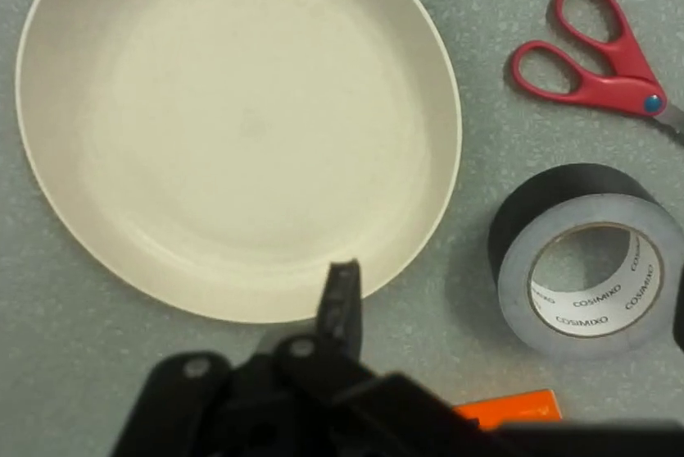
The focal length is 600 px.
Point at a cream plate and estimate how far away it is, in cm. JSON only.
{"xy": [239, 102], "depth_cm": 36.8}
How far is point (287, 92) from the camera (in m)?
0.366
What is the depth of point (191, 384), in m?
0.103
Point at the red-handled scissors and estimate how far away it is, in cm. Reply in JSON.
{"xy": [625, 92], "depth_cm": 35.8}
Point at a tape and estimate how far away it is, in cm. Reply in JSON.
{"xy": [582, 324], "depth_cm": 39.0}
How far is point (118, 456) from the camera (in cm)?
8.8
